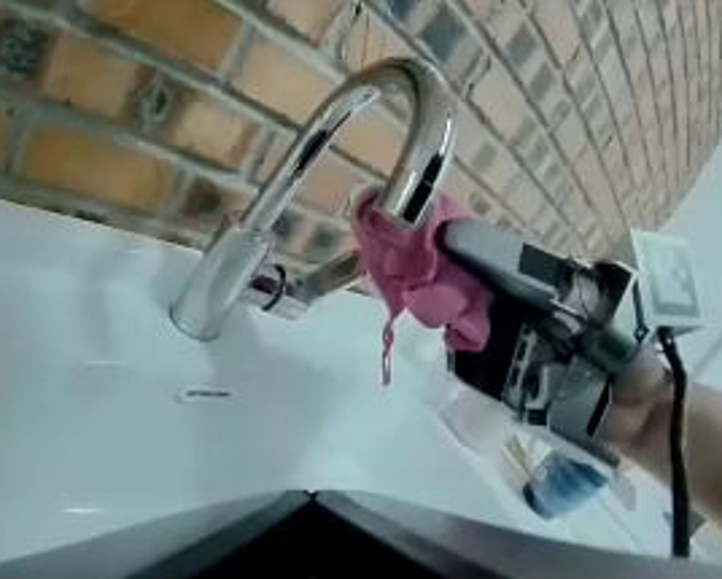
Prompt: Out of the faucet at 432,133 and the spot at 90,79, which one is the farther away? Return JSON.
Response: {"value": "spot at 90,79"}

